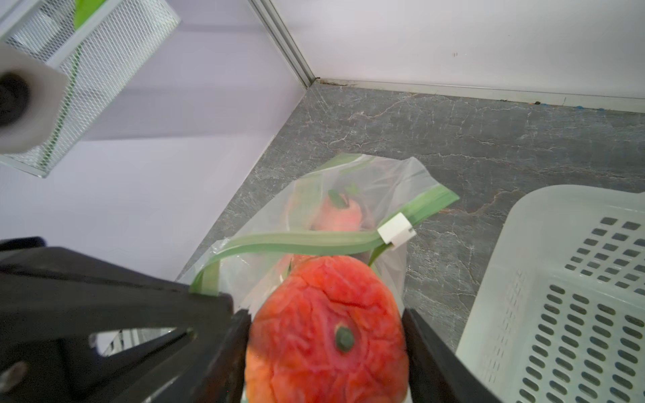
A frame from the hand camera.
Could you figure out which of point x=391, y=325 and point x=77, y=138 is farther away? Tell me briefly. The farther one is point x=77, y=138.
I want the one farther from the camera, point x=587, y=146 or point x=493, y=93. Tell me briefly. My answer is point x=493, y=93.
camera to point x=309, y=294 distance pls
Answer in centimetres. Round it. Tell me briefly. Depth: 8 cm.
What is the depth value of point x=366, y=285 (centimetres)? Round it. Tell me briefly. 8 cm.
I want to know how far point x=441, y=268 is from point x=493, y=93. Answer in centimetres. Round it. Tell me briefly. Around 27 cm.
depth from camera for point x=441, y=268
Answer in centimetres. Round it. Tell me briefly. The depth is 28 cm.
